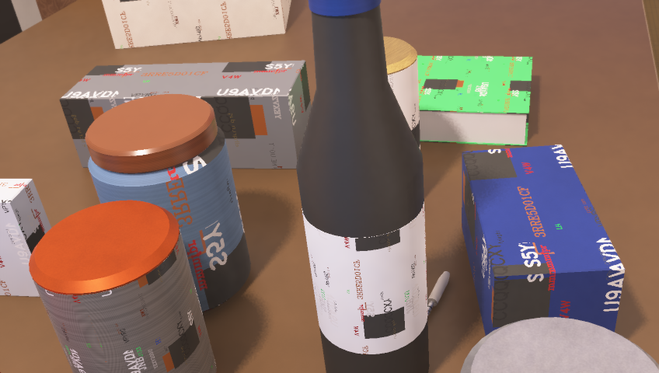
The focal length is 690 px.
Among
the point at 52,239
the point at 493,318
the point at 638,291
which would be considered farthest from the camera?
the point at 638,291

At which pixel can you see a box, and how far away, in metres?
[535, 239], 0.382 metres

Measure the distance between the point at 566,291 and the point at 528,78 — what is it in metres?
0.311

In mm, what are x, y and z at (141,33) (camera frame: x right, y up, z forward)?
(-239, 194, 881)

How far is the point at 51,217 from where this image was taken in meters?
0.570

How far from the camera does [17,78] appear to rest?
0.841m

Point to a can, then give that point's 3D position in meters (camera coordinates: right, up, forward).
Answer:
(122, 291), at (-0.096, -0.049, 0.321)

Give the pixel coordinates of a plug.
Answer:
(437, 291)

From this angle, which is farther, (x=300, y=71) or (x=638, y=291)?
(x=300, y=71)

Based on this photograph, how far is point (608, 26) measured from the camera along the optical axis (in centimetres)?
79.6

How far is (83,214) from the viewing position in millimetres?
365

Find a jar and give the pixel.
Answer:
[179, 179]

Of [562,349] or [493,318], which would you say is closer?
[562,349]

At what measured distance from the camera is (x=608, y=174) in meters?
0.543

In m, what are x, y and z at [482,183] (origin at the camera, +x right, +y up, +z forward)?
(0.096, 0.002, 0.434)

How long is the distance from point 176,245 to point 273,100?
9.58 inches

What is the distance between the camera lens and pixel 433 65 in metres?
0.674

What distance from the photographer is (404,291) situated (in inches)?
13.38

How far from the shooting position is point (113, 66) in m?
0.650

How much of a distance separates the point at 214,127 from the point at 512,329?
0.733 feet

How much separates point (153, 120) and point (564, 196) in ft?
0.819
